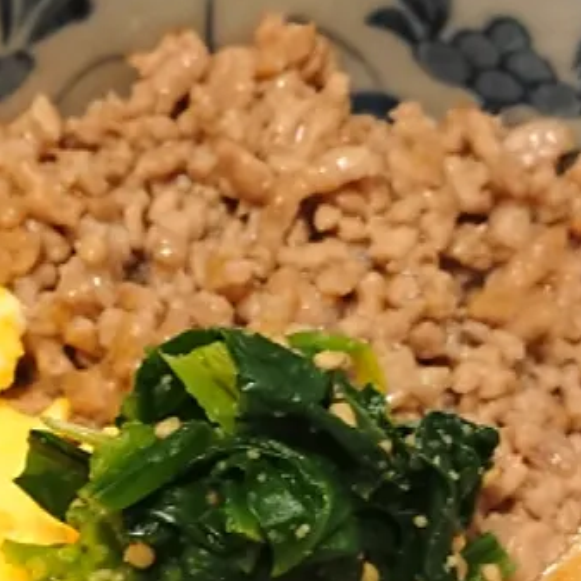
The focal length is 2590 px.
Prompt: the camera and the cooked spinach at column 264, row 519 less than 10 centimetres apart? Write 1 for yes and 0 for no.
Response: 0

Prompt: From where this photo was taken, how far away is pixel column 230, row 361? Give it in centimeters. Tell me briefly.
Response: I'd say 25.2 centimetres.

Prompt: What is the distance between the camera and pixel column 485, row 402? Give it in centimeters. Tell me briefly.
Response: 26.9 centimetres or so.

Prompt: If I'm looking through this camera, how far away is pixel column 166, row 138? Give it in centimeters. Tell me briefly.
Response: It's about 28.1 centimetres away.

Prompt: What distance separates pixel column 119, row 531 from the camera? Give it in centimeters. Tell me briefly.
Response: The depth is 25.2 centimetres.

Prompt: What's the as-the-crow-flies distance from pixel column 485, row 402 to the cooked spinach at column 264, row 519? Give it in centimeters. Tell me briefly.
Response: approx 3.3 centimetres

